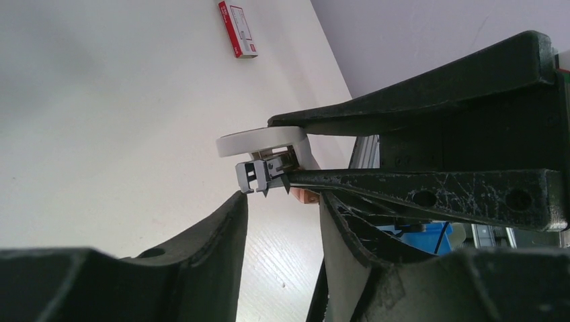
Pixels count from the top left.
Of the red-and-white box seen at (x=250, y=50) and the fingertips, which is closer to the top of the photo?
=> The red-and-white box seen at (x=250, y=50) is nearer the top of the photo than the fingertips.
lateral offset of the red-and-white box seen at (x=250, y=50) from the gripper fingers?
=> Approximately 1.8 inches to the left.
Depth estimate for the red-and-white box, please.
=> It's about 14.8 inches away.
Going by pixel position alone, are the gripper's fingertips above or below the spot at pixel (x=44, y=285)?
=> In the picture, the gripper's fingertips are above the spot at pixel (x=44, y=285).
